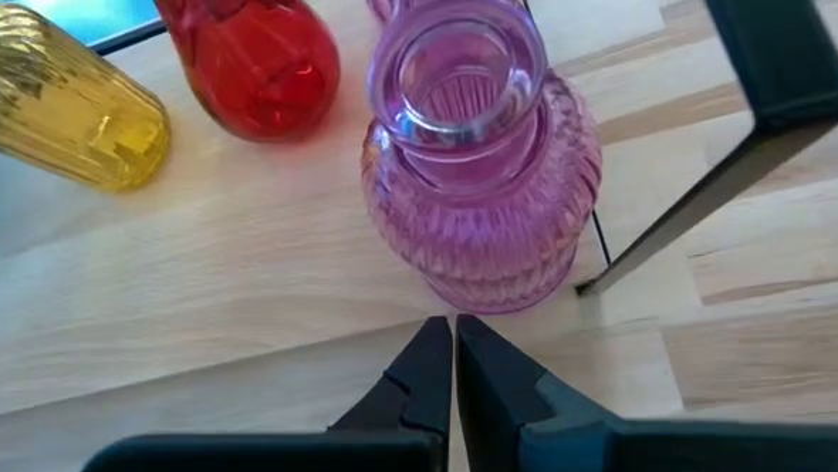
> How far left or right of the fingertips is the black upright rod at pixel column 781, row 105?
right: 3.8 cm
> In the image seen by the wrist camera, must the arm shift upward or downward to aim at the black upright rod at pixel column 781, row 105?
up
